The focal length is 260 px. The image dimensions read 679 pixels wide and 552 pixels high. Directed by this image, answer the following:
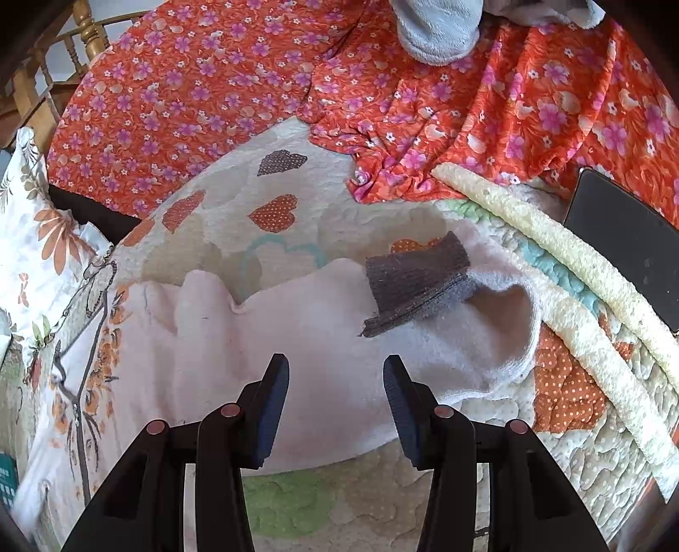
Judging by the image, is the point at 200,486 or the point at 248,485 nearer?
the point at 200,486

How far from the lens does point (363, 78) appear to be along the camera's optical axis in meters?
0.310

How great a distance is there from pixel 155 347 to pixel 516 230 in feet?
1.120

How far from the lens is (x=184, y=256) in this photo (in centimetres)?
27.0

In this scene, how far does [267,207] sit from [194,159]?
27.5cm

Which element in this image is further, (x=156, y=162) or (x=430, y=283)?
(x=156, y=162)

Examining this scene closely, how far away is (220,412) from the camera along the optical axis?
2.95 inches

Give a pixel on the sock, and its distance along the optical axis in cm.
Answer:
[297, 340], 18.5 cm

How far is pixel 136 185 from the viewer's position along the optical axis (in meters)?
0.370

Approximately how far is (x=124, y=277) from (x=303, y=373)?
32.0 cm

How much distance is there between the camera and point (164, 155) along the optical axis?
0.363m

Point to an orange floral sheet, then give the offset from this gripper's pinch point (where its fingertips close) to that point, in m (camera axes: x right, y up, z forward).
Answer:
(212,85), offset (-0.219, 0.404, 0.187)

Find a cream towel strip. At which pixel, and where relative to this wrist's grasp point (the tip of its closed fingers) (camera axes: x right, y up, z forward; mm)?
[552, 246], offset (156, 69, 9)

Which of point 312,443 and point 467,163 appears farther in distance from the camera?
point 467,163

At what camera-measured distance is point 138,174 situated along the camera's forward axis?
358mm

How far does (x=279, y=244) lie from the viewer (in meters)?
0.244

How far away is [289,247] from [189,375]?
142 millimetres

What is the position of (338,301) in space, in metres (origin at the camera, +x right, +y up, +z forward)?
(0.002, -0.007, 0.194)

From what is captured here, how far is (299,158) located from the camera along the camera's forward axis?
32.5 centimetres

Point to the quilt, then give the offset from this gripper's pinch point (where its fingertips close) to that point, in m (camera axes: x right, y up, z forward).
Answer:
(238, 212), offset (-0.117, 0.131, 0.158)

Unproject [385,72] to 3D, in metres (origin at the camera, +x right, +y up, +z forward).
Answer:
(0.077, 0.336, 0.288)
